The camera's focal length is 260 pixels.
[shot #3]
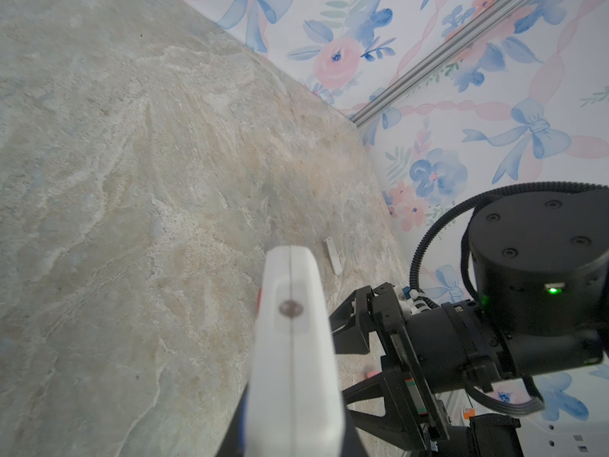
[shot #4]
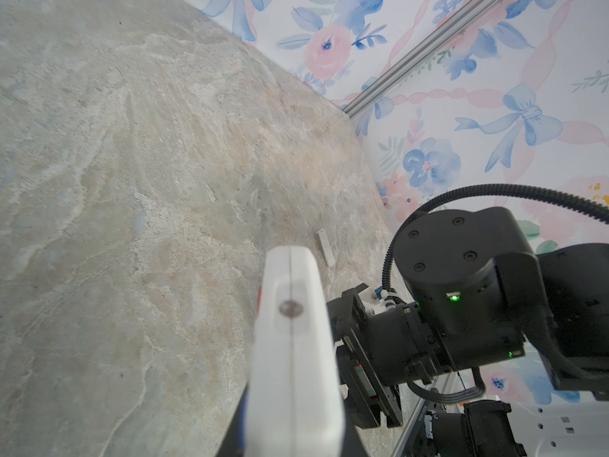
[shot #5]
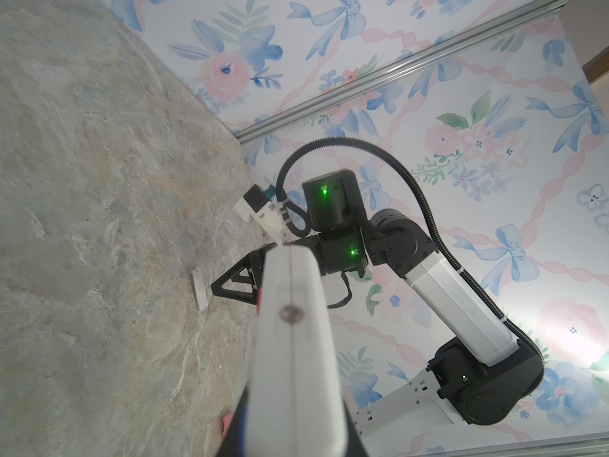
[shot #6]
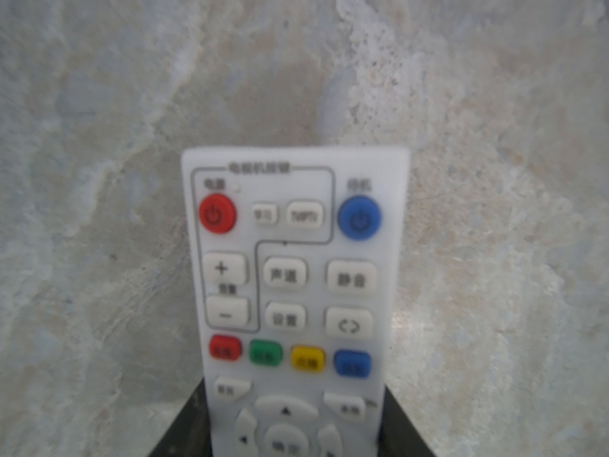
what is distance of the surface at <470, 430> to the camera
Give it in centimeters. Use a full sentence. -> Seen from the camera, the surface at <470, 430> lies at a depth of 12.0 cm.
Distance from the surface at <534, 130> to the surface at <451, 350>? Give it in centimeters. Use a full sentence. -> The Euclidean distance from the surface at <451, 350> to the surface at <534, 130> measures 8.3 cm.
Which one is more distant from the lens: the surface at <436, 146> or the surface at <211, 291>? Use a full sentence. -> Between the surface at <436, 146> and the surface at <211, 291>, the object deeper in the scene is the surface at <436, 146>.
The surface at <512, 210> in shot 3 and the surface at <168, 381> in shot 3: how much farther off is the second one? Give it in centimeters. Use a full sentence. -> The difference in camera distance, the surface at <168, 381> in shot 3 minus the surface at <512, 210> in shot 3, is 3.6 cm.
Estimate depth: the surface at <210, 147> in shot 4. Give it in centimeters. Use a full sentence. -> In camera coordinates, the surface at <210, 147> in shot 4 has a depth of 32.7 cm.
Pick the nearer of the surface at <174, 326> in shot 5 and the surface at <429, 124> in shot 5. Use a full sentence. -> Between the surface at <174, 326> in shot 5 and the surface at <429, 124> in shot 5, the lens is nearest to the surface at <174, 326> in shot 5.
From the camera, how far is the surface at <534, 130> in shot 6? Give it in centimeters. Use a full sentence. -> From where the picture was taken, the surface at <534, 130> in shot 6 is about 9.5 cm away.
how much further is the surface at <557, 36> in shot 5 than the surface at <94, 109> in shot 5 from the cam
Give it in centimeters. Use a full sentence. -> The extra depth of the surface at <557, 36> in shot 5 over the surface at <94, 109> in shot 5 is 43.8 cm.
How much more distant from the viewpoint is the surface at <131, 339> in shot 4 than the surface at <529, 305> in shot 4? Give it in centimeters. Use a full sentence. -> The surface at <131, 339> in shot 4 is farther from the camera than the surface at <529, 305> in shot 4 by 3.0 cm.
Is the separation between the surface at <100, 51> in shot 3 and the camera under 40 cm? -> yes
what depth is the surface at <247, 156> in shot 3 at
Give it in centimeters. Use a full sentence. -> The camera is separated from the surface at <247, 156> in shot 3 by 37.6 cm.
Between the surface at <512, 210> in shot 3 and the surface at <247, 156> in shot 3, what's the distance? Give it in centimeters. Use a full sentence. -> From the surface at <512, 210> in shot 3 to the surface at <247, 156> in shot 3 it is 31.3 cm.
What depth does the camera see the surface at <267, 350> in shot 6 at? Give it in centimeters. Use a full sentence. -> Relative to the camera, the surface at <267, 350> in shot 6 sits at a depth of 6.0 cm.
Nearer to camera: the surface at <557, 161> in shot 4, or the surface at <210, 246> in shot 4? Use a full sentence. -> Of the surface at <557, 161> in shot 4 and the surface at <210, 246> in shot 4, nearest the camera position is the surface at <210, 246> in shot 4.
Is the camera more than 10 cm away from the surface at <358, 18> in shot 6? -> no
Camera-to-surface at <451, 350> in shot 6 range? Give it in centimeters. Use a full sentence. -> The range from the camera to the surface at <451, 350> in shot 6 is 10.9 cm.
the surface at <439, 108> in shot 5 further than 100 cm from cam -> no
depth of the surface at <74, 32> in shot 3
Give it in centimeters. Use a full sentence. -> The surface at <74, 32> in shot 3 sits 24.3 cm from the camera.
